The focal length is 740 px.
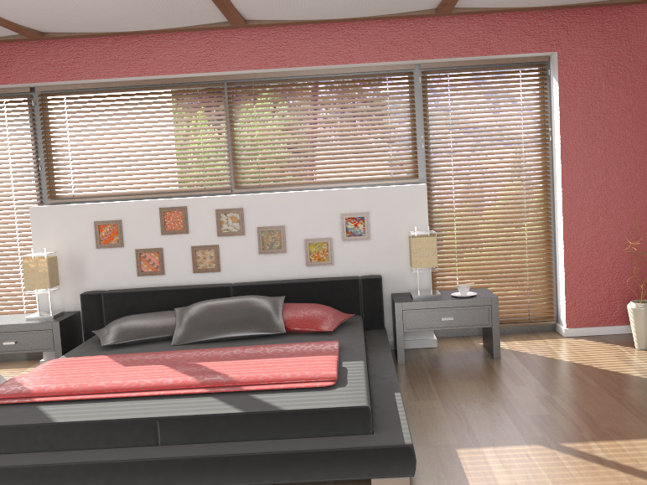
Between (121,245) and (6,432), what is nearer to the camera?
(6,432)

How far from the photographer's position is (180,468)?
10.1 feet

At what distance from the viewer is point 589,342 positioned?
17.4ft

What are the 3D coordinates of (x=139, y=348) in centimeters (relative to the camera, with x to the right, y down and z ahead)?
(-114, 65, 463)

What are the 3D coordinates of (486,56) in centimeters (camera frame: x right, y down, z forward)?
(119, -136, 539)

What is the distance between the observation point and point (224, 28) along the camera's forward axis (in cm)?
517

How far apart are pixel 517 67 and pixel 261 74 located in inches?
75.7

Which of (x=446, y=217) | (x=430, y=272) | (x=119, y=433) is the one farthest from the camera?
(x=446, y=217)

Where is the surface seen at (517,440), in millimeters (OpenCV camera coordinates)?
(921, 939, 3503)

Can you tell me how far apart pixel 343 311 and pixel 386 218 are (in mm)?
747

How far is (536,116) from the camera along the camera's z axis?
557cm

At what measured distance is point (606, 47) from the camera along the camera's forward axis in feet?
17.5

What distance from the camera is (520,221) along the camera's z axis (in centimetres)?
563

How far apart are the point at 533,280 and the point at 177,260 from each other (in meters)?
2.69

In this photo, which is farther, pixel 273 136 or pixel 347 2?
pixel 273 136

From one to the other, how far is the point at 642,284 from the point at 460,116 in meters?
1.84

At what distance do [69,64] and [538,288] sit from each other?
12.7 ft

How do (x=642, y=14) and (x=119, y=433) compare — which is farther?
(x=642, y=14)

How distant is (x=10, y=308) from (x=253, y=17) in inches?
116

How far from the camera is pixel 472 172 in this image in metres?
5.62

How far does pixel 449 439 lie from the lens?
11.7 ft

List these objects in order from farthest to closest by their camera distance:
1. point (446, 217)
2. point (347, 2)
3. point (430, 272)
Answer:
point (446, 217) → point (430, 272) → point (347, 2)

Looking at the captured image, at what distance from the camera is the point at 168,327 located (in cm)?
479
